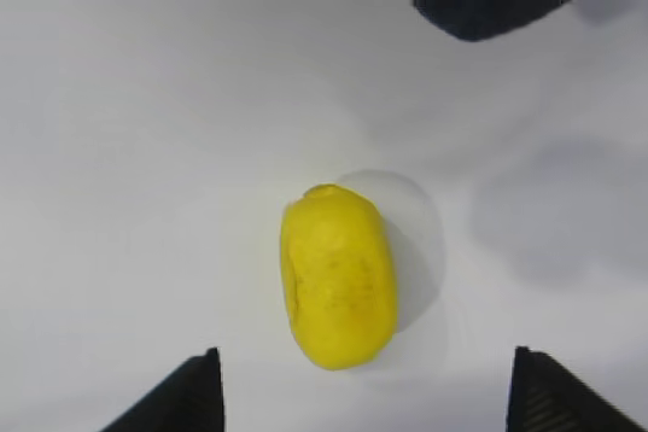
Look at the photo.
- In the direction the fingers point, how far is the lemon near (339, 279) ahead of the jaws?
- 81mm.
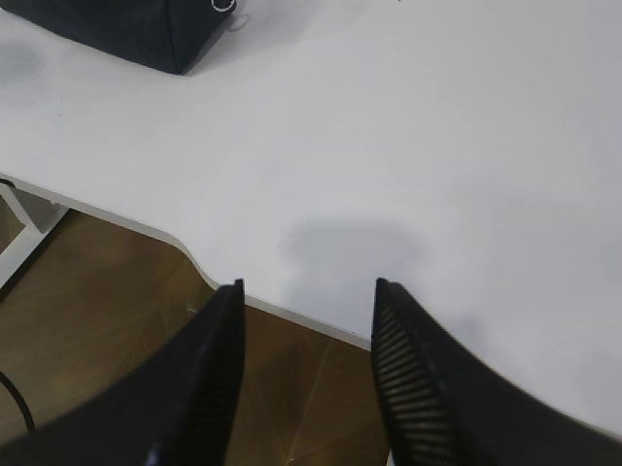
- In the direction the fingers point, how far is the lunch bag near (118, 29) ahead of the jaws?
- 372mm.
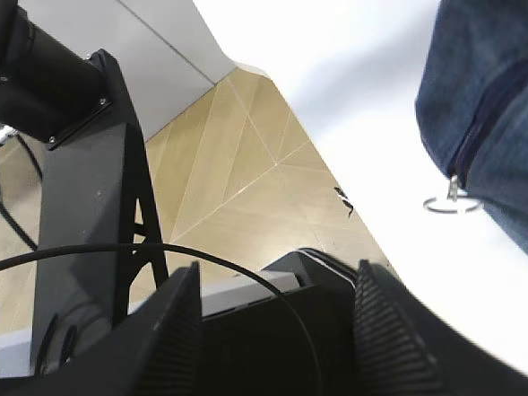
- In the direction the fingers point, how far is the dark stand near (81, 180) ahead of the jaws?
- 352mm.
